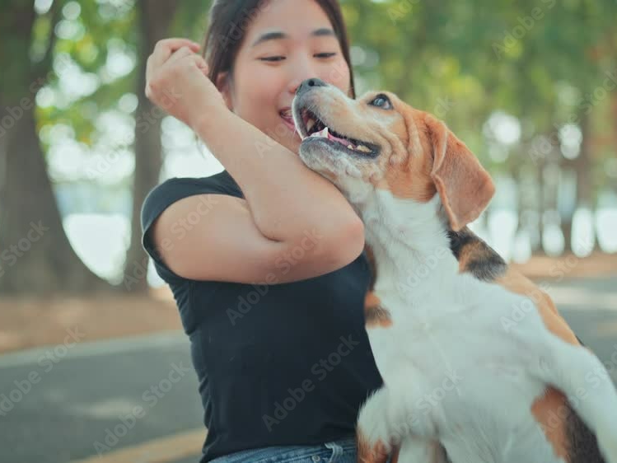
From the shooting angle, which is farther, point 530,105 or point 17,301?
point 530,105

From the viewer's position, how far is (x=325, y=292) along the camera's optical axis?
8.51 feet

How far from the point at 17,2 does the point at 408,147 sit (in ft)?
38.7

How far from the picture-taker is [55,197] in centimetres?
1545

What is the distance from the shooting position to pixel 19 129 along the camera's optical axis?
1501 cm

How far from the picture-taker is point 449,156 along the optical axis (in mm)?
2676

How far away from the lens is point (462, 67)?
52.4 ft

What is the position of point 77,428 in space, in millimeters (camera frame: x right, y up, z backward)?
(-1709, -1464, -6335)

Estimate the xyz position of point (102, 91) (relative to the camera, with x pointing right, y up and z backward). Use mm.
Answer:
(-4721, 3207, -19570)

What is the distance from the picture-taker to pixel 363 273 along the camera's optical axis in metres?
2.86

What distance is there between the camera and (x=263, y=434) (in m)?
2.45

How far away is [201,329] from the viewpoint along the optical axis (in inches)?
99.5

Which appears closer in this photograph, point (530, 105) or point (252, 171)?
point (252, 171)

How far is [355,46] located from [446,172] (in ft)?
51.1

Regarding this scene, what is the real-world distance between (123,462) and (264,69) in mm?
3484

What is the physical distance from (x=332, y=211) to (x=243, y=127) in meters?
0.36

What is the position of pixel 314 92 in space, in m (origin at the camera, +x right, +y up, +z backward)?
(0.02, 0.43, -2.62)

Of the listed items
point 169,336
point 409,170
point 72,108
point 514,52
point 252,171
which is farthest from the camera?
point 72,108

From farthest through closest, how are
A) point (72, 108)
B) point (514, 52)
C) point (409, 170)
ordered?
point (72, 108) > point (514, 52) > point (409, 170)

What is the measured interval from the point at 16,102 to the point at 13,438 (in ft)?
32.1

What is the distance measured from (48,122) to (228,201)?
19565 millimetres

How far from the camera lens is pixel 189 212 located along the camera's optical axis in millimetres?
2406

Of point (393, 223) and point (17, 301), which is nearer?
point (393, 223)
